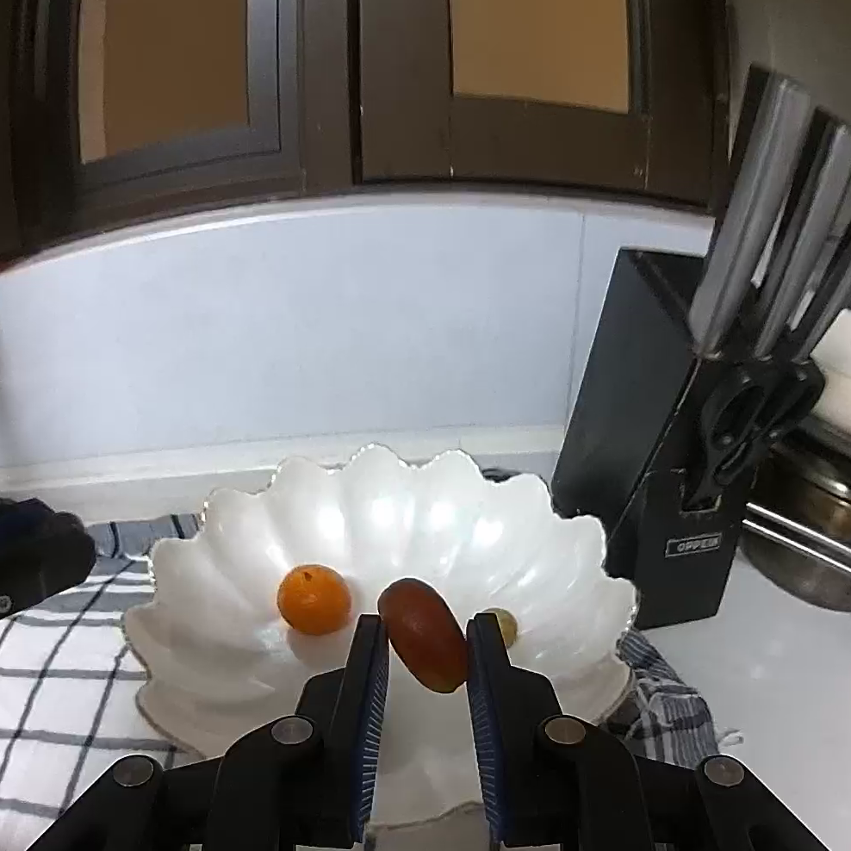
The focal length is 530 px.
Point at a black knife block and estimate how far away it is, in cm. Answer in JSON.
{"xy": [631, 455], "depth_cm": 29.2}
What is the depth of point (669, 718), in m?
0.27
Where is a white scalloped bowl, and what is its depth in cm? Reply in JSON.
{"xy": [229, 668], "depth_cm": 29.3}
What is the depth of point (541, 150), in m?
0.39
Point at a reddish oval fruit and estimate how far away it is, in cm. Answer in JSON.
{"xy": [425, 637], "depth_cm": 11.7}
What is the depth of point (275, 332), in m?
0.39
